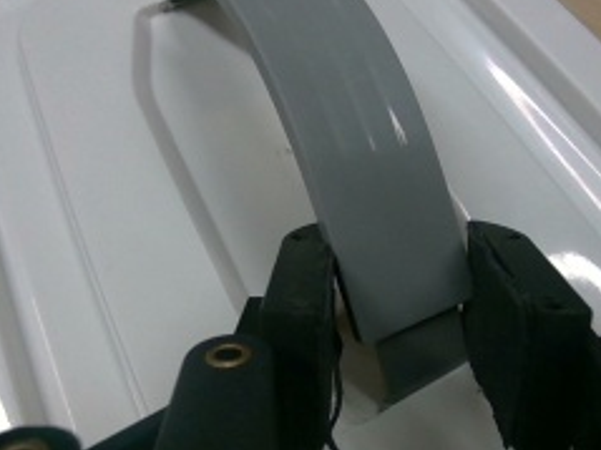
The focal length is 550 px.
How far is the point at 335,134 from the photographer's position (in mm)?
93

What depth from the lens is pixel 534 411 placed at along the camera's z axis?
73 mm

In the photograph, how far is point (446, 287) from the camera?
93mm

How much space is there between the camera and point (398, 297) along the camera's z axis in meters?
0.092

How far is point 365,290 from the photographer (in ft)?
0.300

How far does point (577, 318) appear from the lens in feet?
0.227

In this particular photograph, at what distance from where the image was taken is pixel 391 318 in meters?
0.092

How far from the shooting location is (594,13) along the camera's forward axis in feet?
1.035

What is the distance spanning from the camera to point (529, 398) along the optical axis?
7.2 cm

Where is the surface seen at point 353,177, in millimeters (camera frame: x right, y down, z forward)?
(9, -8, 92)
